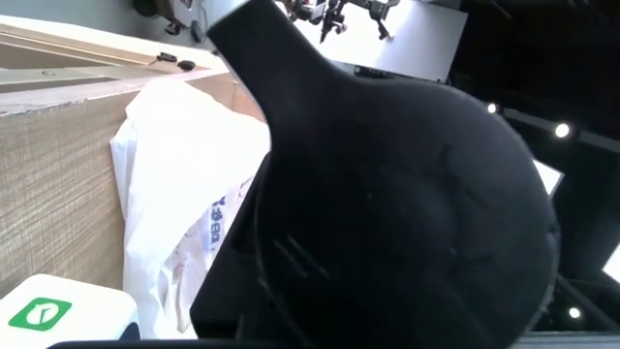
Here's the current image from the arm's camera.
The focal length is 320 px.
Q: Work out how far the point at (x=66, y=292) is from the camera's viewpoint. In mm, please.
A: 161 millimetres.
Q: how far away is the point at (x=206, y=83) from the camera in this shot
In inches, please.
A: 19.1 inches.
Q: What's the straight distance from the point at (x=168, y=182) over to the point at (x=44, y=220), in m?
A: 0.073 metres.
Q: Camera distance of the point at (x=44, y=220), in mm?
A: 173 millimetres.
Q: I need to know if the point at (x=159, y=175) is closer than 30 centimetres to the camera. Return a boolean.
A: True
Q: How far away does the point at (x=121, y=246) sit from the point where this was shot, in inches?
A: 10.5 inches.
